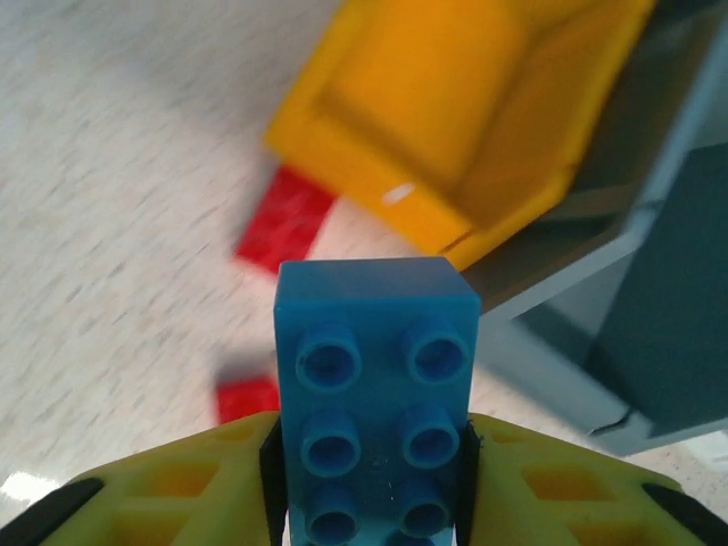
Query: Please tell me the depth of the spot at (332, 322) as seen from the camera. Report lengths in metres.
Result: 0.072
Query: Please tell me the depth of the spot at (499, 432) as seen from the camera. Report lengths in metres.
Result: 0.078
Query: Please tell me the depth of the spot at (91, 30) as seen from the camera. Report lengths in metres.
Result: 0.191
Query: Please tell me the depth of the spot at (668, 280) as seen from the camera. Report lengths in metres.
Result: 0.292
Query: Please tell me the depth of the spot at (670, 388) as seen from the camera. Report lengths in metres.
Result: 0.254
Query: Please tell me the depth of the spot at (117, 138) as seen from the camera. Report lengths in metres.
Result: 0.196
